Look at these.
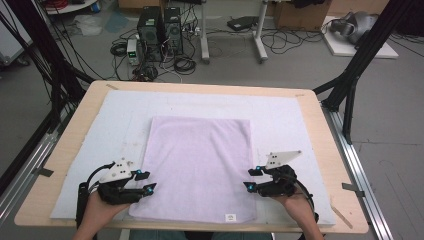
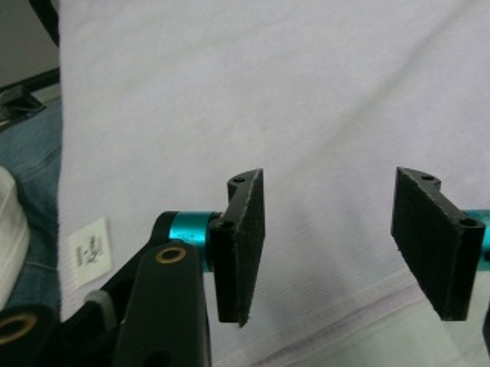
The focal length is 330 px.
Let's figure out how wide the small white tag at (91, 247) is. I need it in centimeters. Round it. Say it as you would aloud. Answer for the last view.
Two centimetres.
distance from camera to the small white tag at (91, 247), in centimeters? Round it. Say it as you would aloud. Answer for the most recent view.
Sixteen centimetres.
